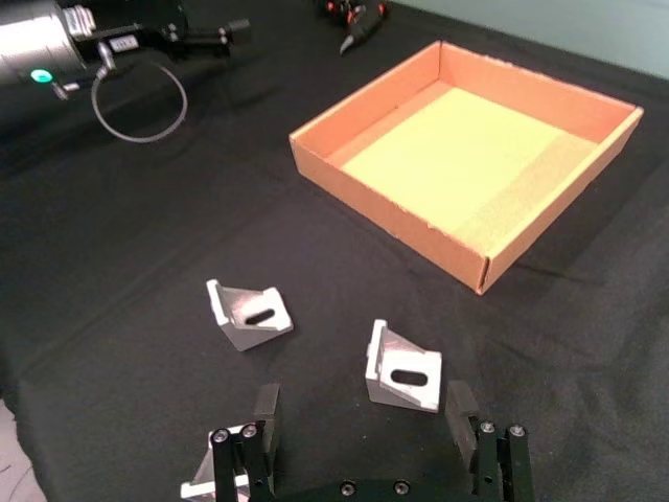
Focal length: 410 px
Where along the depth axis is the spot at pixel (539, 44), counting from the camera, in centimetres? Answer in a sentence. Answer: The spot at pixel (539, 44) lies at roughly 46.2 centimetres from the camera.
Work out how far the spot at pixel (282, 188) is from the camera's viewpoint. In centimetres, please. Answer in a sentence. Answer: The range from the camera to the spot at pixel (282, 188) is 36.9 centimetres.
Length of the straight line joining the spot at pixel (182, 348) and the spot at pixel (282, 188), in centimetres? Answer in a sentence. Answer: The 3D distance between the spot at pixel (182, 348) and the spot at pixel (282, 188) comes to 16.2 centimetres.
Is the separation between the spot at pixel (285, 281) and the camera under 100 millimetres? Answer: No.
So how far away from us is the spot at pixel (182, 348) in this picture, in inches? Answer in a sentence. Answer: Seen from the camera, the spot at pixel (182, 348) lies at a depth of 11.1 inches.
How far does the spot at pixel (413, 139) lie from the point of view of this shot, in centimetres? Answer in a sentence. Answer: Relative to the camera, the spot at pixel (413, 139) sits at a depth of 38.7 centimetres.
